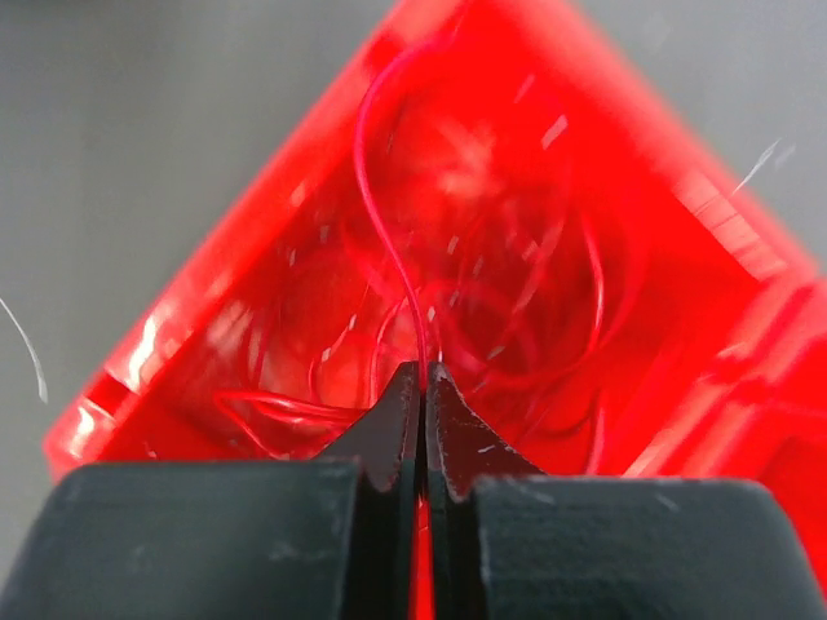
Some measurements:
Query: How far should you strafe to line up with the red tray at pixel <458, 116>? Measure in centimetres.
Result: 1.1 cm right
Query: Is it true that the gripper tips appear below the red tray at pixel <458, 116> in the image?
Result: yes
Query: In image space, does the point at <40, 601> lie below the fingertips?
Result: yes
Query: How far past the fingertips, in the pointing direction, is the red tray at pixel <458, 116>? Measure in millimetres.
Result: around 79 mm
